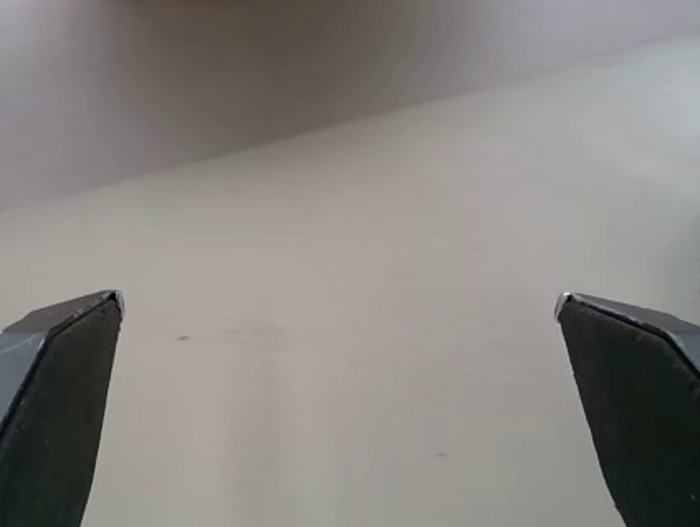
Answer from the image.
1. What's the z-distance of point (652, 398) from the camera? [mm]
The camera is 83 mm from point (652, 398).
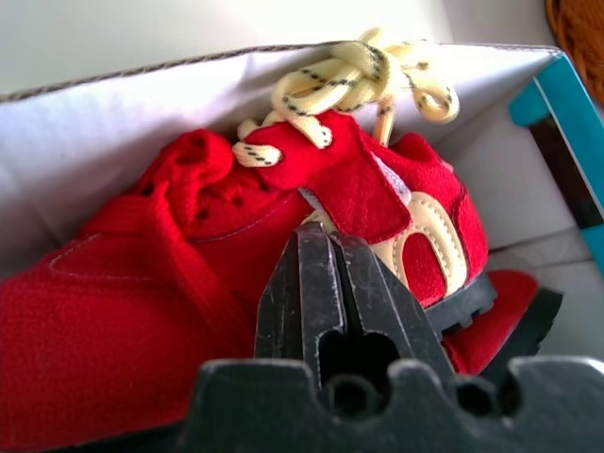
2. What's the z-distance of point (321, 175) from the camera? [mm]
The camera is 112 mm from point (321, 175).
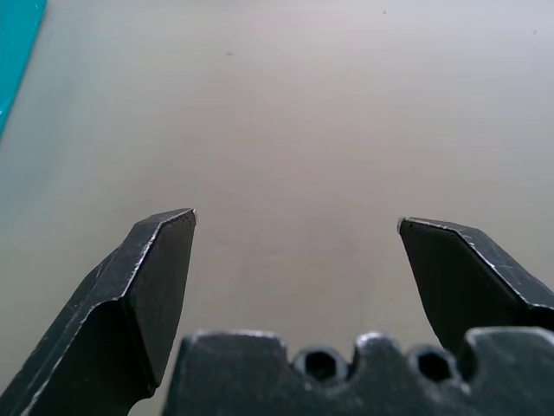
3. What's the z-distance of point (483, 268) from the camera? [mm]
The camera is 65 mm from point (483, 268).
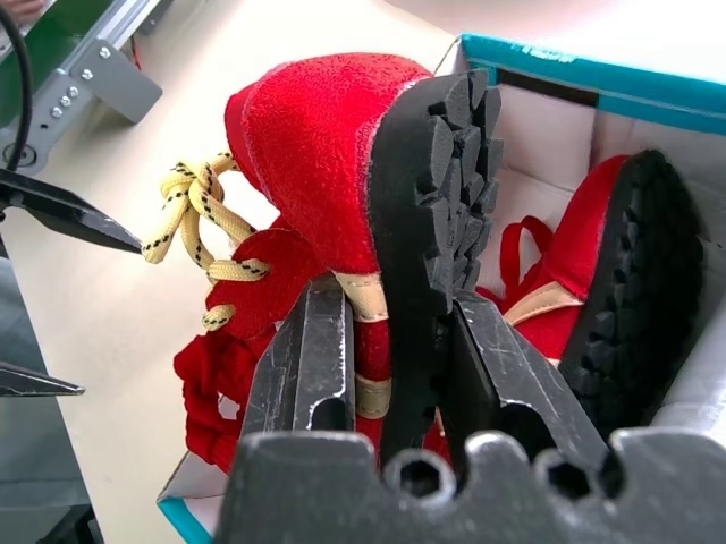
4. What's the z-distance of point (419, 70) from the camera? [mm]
The camera is 90 mm from point (419, 70).
